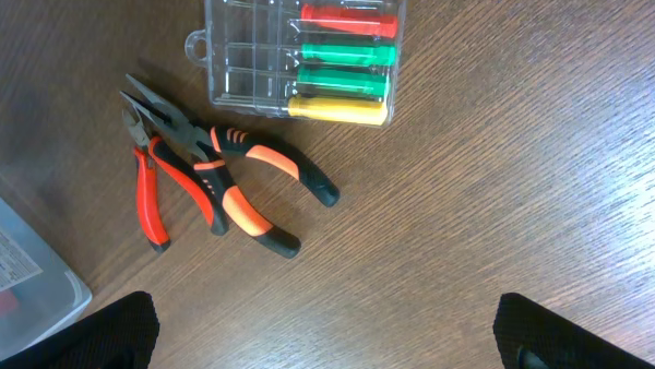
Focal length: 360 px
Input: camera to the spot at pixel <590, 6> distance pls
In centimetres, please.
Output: I'd estimate 16.9 centimeters.
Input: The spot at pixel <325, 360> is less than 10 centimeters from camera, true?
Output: No
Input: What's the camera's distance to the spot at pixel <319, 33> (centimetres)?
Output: Depth: 19.8 centimeters.
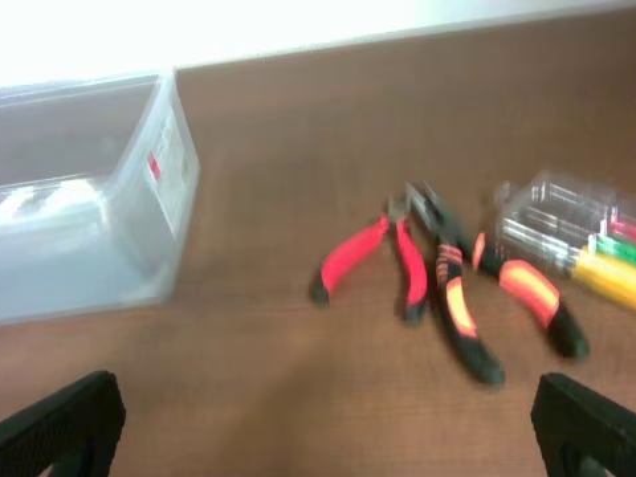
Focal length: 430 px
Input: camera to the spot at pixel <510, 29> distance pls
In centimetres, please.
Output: I'd estimate 53.1 centimeters.
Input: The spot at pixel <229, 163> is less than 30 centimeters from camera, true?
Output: No
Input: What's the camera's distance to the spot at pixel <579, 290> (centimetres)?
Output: Depth: 26.1 centimeters.
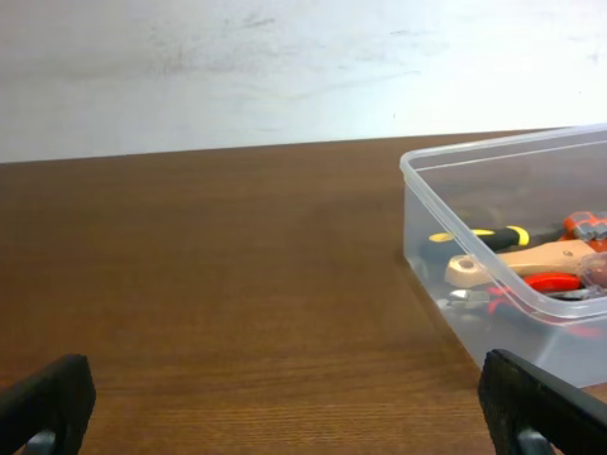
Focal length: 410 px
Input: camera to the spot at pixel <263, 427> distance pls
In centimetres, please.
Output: I'd estimate 25.5 centimeters.
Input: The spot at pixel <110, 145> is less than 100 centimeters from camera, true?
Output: Yes
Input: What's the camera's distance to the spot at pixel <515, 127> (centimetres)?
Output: Depth: 61.6 centimeters.
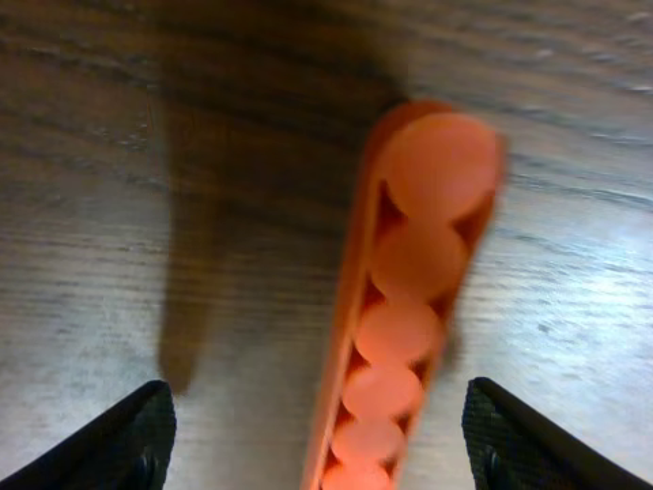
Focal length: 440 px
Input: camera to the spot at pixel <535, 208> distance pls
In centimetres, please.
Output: I'd estimate 7.9 centimeters.
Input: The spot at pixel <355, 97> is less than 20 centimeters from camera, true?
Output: Yes
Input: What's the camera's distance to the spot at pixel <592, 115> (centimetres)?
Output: Depth: 7.1 centimeters.
